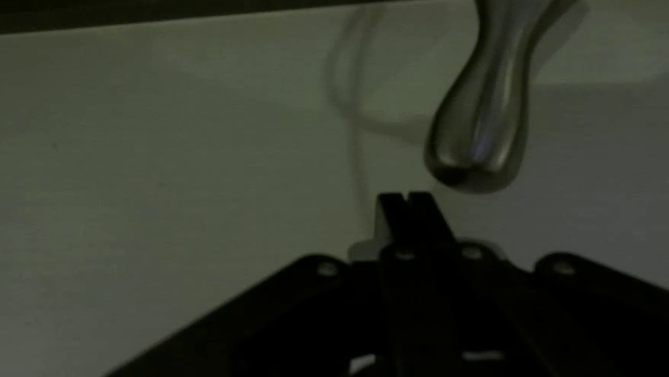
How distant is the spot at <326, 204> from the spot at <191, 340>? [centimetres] around 19.9cm
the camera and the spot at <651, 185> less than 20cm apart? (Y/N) N
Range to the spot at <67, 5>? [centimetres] around 35.1cm
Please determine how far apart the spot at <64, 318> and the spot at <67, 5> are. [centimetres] around 19.7cm
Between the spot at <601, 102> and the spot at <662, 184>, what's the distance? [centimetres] around 4.8cm
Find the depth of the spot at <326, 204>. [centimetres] around 29.4cm
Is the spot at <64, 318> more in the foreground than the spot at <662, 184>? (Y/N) N
